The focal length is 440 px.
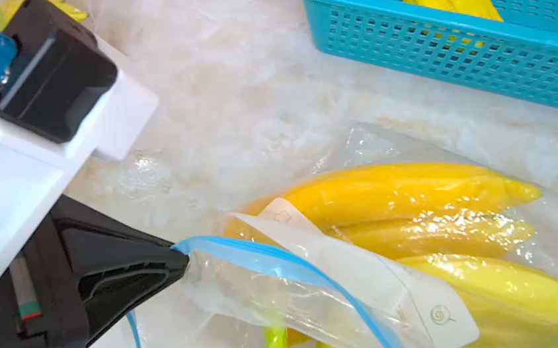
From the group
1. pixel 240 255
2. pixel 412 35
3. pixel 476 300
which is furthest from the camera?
pixel 412 35

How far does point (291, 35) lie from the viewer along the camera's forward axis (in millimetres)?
477

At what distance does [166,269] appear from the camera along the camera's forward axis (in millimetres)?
208

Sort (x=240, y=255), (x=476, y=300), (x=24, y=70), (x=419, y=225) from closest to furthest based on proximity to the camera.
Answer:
(x=24, y=70), (x=240, y=255), (x=476, y=300), (x=419, y=225)

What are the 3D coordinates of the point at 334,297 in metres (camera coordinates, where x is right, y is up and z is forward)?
(0.025, -0.056, 0.227)

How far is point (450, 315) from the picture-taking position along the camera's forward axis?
24.2 centimetres

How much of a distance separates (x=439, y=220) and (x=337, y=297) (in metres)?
0.13

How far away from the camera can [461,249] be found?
313mm

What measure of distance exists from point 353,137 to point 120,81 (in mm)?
316

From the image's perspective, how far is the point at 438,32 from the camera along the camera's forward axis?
38.5 centimetres

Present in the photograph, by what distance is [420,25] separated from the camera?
37.6cm

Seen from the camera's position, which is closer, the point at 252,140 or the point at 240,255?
the point at 240,255

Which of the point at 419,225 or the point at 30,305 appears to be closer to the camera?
the point at 30,305

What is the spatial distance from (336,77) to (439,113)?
10.0 cm

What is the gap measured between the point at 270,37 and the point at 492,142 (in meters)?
0.23

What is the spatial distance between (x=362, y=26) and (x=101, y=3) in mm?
304

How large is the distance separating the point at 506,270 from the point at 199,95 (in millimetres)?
293

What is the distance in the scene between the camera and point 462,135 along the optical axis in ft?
1.42

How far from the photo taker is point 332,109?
438mm

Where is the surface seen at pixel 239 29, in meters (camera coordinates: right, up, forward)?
(-0.046, 0.149, 0.479)

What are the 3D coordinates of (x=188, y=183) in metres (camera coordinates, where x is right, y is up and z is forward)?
(-0.084, -0.007, 0.399)

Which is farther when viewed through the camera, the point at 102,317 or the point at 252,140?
the point at 252,140

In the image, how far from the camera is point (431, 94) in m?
0.45
